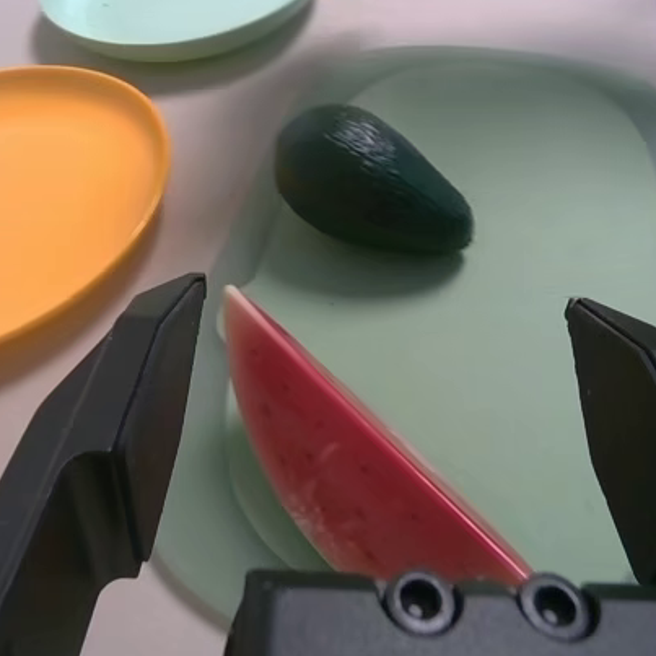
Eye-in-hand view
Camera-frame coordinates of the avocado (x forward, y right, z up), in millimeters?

(276, 9, 42)

